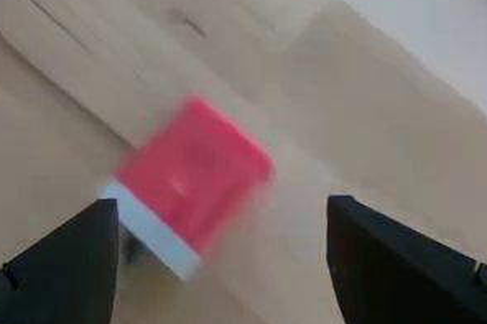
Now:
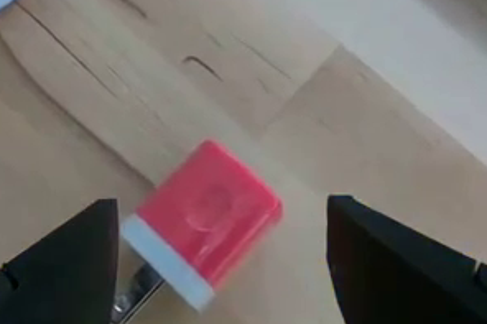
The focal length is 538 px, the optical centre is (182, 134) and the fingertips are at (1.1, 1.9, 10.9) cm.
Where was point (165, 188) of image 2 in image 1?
[147, 151]
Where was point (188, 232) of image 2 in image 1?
[174, 200]
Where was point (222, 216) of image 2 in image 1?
[210, 181]
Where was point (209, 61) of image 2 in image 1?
[194, 18]
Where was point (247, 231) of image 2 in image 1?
[237, 195]
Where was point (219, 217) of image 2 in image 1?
[207, 183]
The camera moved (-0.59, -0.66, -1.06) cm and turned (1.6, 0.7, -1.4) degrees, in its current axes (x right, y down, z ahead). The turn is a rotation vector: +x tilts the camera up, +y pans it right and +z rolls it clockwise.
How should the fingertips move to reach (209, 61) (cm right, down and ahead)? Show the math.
In image 1: (194, 18)
Lens distortion: small
Without the rotation = (194, 18) rotated by (-1.6, -0.7, 1.4) degrees = (190, 34)
Parallax in y = 34 - 61 = -27 px
Pixels from centre = 34 - 134 = -100 px
Depth = (focal length × move down - pixels from centre × move ahead) / parallax = (538 × (-0.66) - (-100) × (-1.06)) / (-27) = (-355.08 - 106) / (-27) = -461.08 / (-27) = 17.1 cm
Right of the camera = (x - centre x) × depth / focal length = (209 - 182) × 17.1 / 538 = 0.9 cm
Down from the camera = (y - centre y) × depth / focal length = (61 - 134) × 17.1 / 538 = -2.3 cm
Offset = (right, down, depth) - fingertips = (0.9, -2.3, 17.1) - (1.1, 1.9, 10.9) = (-0.2, -4.2, 6.2) cm
Between the fingers? no
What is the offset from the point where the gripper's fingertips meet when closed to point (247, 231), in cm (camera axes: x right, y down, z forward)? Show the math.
In image 1: (237, 195)
Lens distortion: small
Without the rotation = (237, 195) rotated by (-1.6, -0.7, 1.4) degrees = (229, 211)
Parallax in y = 211 - 231 = -20 px
Pixels from centre = 211 - 134 = 77 px
Depth = (focal length × move down - pixels from centre × move ahead) / parallax = (538 × (-0.66) - 77 × (-1.06)) / (-20) = (-355.08 - (-81.62)) / (-20) = -273.46 / (-20) = 13.7 cm
Right of the camera = (x - centre x) × depth / focal length = (247 - 182) × 13.7 / 538 = 1.7 cm
Down from the camera = (y - centre y) × depth / focal length = (231 - 134) × 13.7 / 538 = 2.5 cm
Offset = (right, down, depth) - fingertips = (1.7, 2.5, 13.7) - (1.1, 1.9, 10.9) = (0.6, 0.6, 2.8) cm
Between the fingers? no
